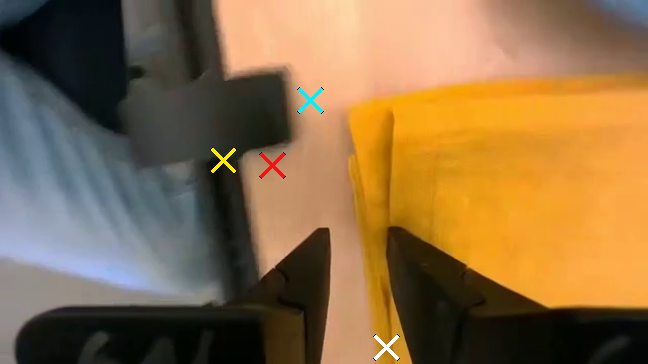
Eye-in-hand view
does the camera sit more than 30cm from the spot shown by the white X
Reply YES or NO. NO
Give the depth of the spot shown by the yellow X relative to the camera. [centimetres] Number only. 12.1
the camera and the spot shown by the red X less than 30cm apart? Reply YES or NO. YES
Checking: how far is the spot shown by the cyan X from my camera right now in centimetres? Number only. 11.5
